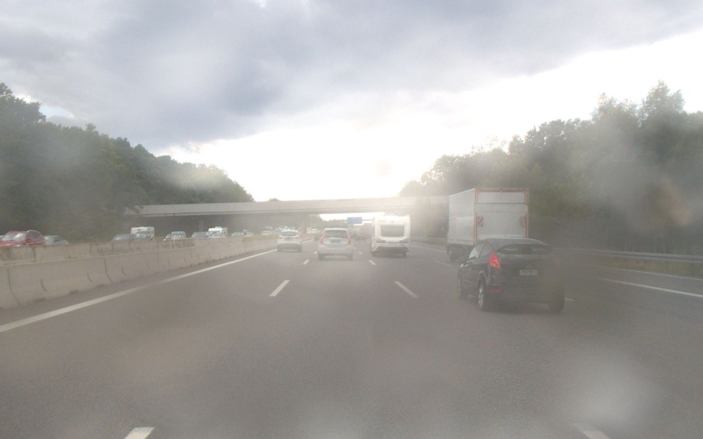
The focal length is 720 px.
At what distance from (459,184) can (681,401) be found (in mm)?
25904

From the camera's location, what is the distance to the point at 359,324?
12.4 m

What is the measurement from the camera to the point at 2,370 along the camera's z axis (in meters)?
8.14

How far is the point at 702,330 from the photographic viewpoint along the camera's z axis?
39.9 ft

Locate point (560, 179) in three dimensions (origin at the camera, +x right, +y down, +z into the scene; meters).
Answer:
(9.25, -1.70, 31.77)

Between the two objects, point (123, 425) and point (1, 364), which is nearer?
point (123, 425)

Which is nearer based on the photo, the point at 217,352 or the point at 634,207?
the point at 217,352

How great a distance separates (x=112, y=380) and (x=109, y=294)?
10695 mm

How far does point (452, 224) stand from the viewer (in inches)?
1271

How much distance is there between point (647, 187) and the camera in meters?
38.6

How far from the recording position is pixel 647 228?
3856 centimetres

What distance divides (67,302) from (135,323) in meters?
4.18

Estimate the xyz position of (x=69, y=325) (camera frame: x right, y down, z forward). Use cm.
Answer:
(-469, 168, 1189)

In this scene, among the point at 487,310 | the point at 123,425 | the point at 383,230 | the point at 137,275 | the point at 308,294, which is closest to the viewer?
the point at 123,425

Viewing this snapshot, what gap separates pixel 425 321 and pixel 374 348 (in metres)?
3.40

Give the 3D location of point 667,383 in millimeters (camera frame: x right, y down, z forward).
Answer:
(3375, 1670, 7643)

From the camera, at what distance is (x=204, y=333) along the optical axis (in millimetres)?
11289

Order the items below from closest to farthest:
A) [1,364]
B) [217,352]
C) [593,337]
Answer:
[1,364], [217,352], [593,337]

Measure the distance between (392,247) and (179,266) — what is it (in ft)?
59.5

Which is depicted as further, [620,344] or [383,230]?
[383,230]

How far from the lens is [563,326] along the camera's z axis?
12878 millimetres

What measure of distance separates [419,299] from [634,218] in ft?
77.4

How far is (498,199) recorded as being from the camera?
32.2 metres
